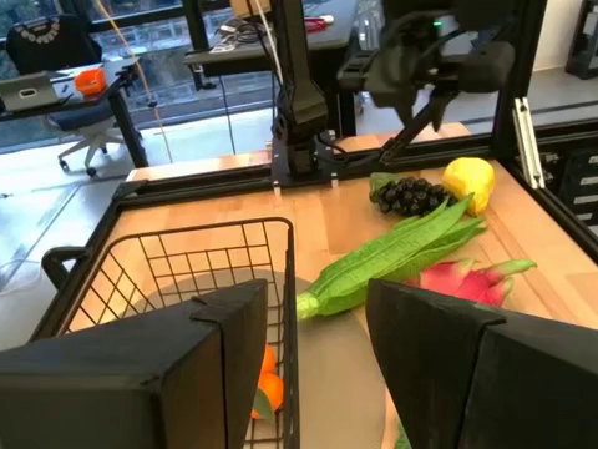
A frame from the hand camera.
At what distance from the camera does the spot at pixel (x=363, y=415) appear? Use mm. 396
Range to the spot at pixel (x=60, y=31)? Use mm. 2927
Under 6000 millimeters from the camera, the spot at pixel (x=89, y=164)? Yep
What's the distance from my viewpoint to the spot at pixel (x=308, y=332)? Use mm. 491
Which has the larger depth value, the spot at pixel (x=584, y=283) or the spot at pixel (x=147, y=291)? spot at pixel (x=147, y=291)
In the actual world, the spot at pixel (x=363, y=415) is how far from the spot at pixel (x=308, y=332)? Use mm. 122
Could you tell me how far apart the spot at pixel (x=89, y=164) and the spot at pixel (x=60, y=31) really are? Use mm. 1014
